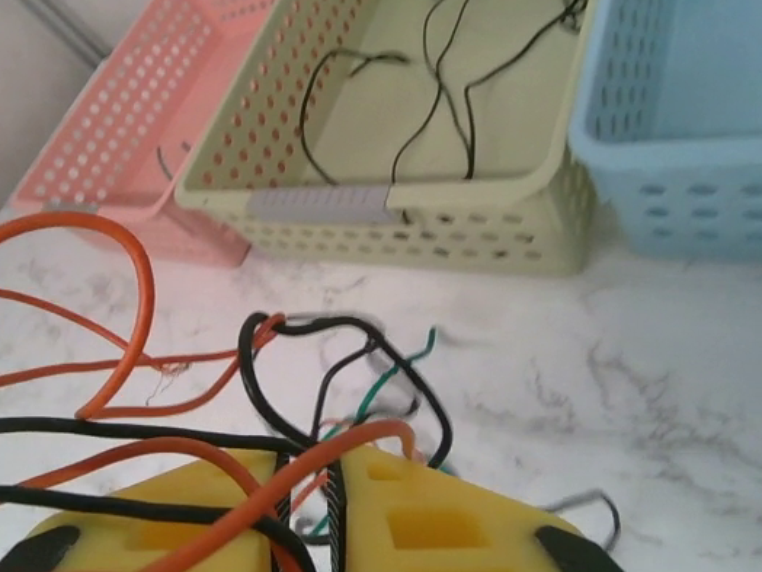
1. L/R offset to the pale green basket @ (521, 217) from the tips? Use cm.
8.2 right
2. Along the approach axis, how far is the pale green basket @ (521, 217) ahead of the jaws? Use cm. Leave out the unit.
13.9
